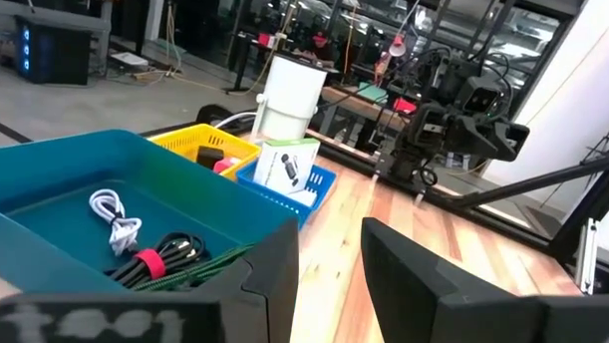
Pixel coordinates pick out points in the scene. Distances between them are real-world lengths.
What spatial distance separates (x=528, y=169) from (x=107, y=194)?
449.6 cm

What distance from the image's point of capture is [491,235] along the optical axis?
0.70 meters

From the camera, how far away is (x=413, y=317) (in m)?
0.07

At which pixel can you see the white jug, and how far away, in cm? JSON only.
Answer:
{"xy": [286, 94], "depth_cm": 60.6}

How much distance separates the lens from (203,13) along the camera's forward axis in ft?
16.54

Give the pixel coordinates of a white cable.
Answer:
[110,218]

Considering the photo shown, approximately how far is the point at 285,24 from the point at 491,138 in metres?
4.60

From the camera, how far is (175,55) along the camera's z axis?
5206mm

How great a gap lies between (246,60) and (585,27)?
4.14 m

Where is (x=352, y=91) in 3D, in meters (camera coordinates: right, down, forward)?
(0.337, -0.564, 2.284)

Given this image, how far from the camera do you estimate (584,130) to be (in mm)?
3500

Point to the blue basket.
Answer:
(317,188)

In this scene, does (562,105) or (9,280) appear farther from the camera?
(562,105)

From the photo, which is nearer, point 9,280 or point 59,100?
point 9,280

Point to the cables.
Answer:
[147,255]

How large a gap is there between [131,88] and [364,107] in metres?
2.81

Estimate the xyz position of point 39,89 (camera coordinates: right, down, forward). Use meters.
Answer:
(-2.295, -0.711, 2.772)

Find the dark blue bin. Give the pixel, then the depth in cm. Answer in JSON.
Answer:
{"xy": [52, 158], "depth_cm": 32.8}

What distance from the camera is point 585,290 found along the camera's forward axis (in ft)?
1.96

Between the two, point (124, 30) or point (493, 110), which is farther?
point (124, 30)

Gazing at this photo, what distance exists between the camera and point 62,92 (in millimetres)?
2876

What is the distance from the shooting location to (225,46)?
5.12 meters

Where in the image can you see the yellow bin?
(172,144)
